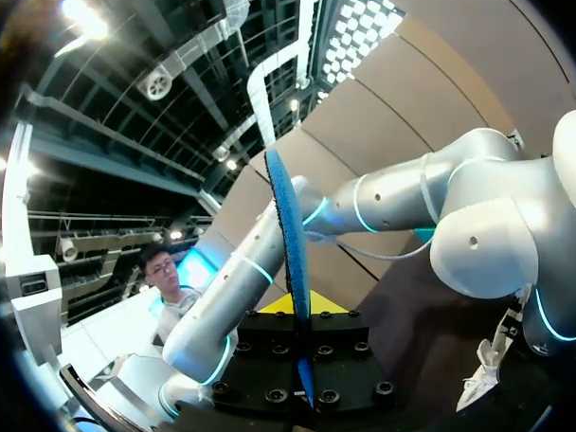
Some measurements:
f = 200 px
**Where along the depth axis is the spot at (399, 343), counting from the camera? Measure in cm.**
approx. 47.4 cm

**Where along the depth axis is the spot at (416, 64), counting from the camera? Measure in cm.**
approx. 129.9 cm

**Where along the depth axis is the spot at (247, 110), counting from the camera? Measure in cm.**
approx. 660.8 cm

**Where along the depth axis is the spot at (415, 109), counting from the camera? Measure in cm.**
approx. 152.3 cm

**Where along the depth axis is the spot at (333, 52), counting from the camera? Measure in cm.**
approx. 469.7 cm

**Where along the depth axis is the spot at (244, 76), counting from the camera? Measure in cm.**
approx. 533.8 cm

